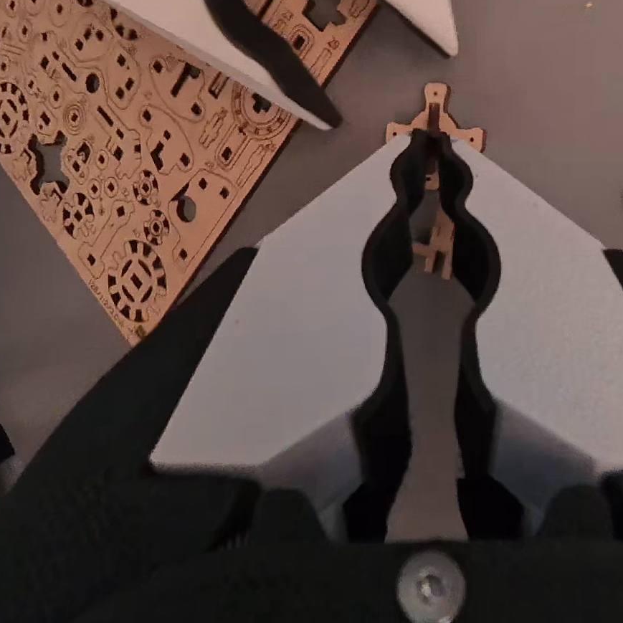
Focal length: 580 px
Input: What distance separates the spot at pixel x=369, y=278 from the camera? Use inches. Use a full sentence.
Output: Seen from the camera, the spot at pixel x=369, y=278 lies at a depth of 3.6 in.
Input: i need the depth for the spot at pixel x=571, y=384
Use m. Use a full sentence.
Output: From where the picture was taken, the spot at pixel x=571, y=384 is about 0.071 m away.
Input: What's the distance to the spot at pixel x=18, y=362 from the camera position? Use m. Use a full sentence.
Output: The estimated depth of the spot at pixel x=18, y=362 from the camera is 0.288 m.
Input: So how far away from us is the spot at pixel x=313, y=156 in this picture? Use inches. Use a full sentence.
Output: Looking through the camera, the spot at pixel x=313, y=156 is about 7.0 in away.
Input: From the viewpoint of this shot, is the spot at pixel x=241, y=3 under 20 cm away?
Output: yes
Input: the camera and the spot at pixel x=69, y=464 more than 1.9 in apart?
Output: yes
